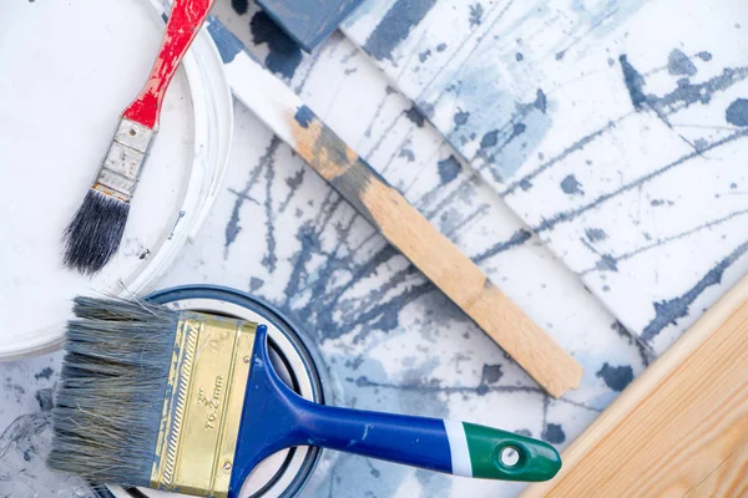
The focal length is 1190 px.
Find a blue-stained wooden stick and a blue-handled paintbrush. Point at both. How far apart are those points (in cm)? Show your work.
Blue-stained wooden stick: at (395, 217), depth: about 59.3 cm
Blue-handled paintbrush: at (228, 410), depth: about 51.3 cm
Gap across the image: about 11.3 cm
Depth gap = 59.3 - 51.3 = 8.0 cm
Total distance = sqrt(gap across the image^2 + depth gap^2) = sqrt(11.3^2 + 8.0^2) = 13.8 cm
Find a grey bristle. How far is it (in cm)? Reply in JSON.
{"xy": [112, 390], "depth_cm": 51.4}
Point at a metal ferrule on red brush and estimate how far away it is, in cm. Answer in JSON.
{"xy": [125, 159], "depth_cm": 51.5}
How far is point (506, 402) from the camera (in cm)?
62.3
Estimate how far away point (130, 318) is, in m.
0.519
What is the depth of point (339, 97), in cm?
61.5
